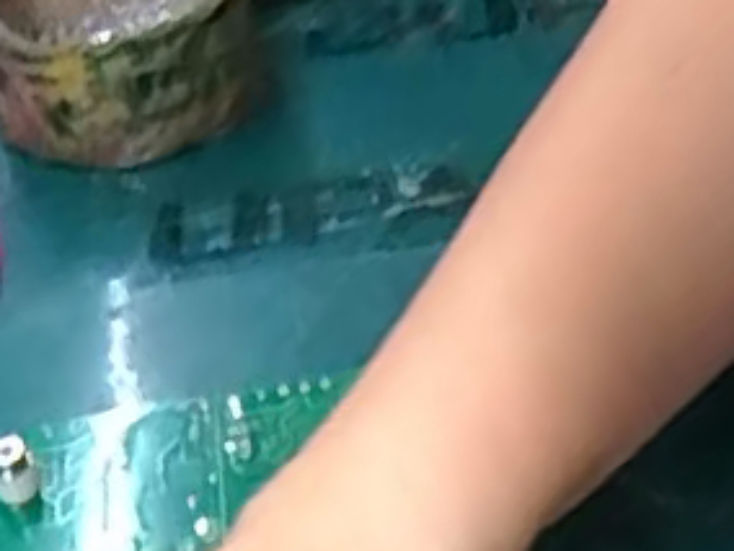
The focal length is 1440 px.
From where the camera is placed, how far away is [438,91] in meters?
0.482

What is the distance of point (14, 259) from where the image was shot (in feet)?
1.419

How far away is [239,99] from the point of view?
0.476 meters

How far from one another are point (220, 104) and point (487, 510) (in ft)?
0.848

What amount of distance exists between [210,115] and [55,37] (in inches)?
3.60

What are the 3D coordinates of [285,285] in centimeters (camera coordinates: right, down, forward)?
(-2.3, 0.3, 41.2)

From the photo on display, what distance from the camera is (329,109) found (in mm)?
481

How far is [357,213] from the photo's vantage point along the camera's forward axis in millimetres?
433

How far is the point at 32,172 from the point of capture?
1.539ft

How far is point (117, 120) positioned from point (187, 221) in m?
0.046

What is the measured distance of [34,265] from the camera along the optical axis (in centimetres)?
43.1

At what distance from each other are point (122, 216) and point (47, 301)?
44 millimetres

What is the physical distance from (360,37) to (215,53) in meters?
0.079

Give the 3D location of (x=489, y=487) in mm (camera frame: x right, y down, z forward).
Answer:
(20, 35, 238)

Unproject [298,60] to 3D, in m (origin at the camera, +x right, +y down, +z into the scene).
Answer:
(-0.025, -0.077, 0.511)

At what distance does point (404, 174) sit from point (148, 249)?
8.1cm

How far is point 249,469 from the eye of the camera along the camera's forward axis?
1.110ft

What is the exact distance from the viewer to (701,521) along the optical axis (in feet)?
1.034
